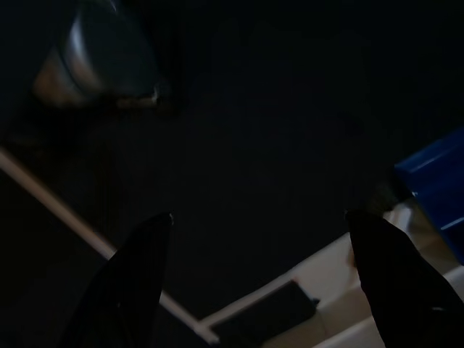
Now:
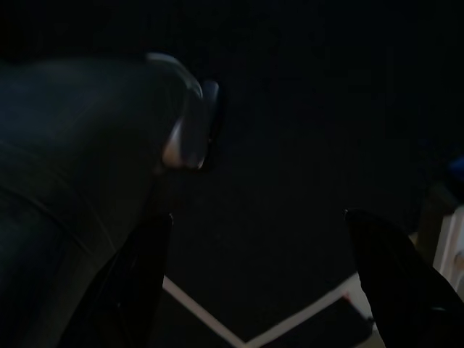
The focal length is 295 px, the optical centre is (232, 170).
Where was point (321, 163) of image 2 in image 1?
[273, 151]
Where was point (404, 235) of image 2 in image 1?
on the gripper
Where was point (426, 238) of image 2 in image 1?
hidden
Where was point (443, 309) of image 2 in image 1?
on the gripper
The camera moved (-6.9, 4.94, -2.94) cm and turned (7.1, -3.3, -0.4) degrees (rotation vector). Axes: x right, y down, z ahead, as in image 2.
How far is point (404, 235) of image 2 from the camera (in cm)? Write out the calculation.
In image 1: it moves with the camera, so can't triangulate
Estimated depth ≈ 8.5 cm
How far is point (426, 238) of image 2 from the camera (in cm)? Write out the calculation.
In image 1: hidden, so can't triangulate
Estimated depth ≈ 50.0 cm
